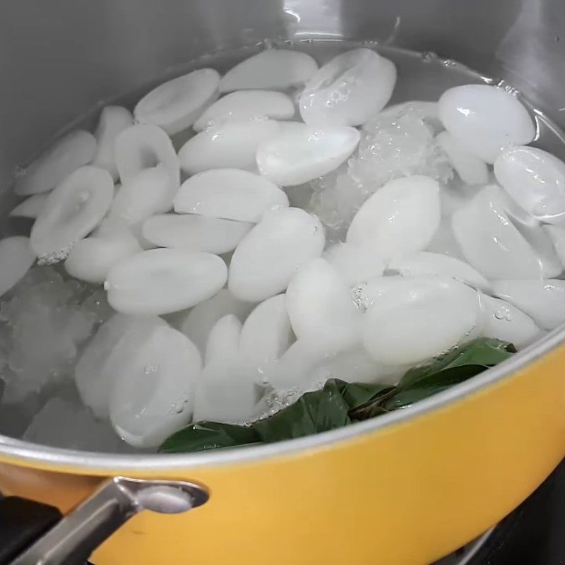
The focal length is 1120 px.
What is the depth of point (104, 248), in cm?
37.8
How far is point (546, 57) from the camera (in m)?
0.419
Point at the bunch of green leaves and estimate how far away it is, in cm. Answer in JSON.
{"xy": [346, 400], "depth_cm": 30.9}
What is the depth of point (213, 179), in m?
0.386
